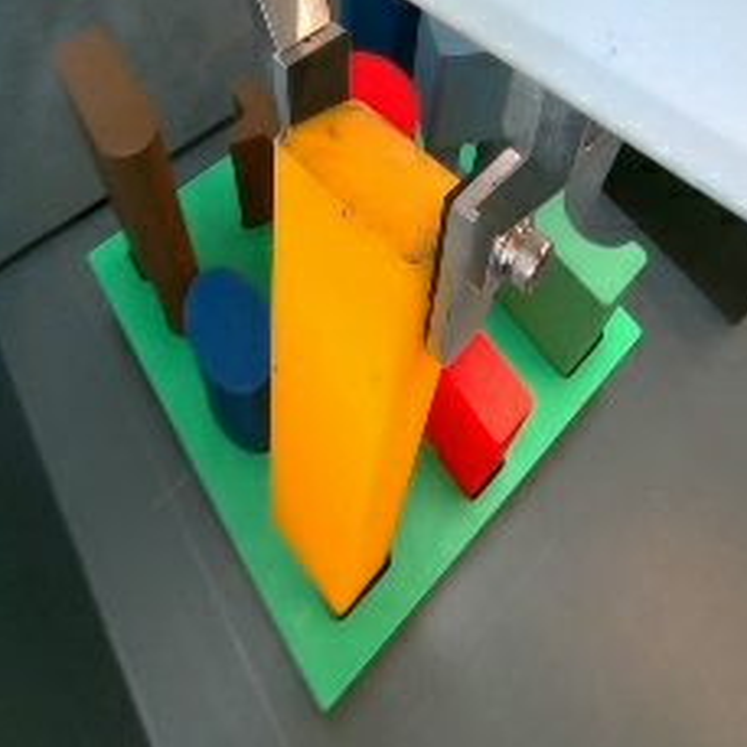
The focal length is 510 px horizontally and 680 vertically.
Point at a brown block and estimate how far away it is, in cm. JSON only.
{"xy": [252, 135], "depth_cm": 26.8}
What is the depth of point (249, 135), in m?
0.268
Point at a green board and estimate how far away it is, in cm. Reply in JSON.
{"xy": [438, 523], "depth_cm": 24.6}
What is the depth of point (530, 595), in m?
0.282
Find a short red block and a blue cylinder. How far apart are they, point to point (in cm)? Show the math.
Short red block: pixel (477, 406), depth ≈ 21.3 cm
Blue cylinder: pixel (226, 321), depth ≈ 22.7 cm
Offset in the image plane ≈ 11.1 cm
Depth offset = 22.7 - 21.3 = 1.4 cm
Straight-line distance = sqrt(offset in the image plane^2 + depth offset^2) = sqrt(11.1^2 + 1.4^2) = 11.2 cm
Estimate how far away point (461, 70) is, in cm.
22.4
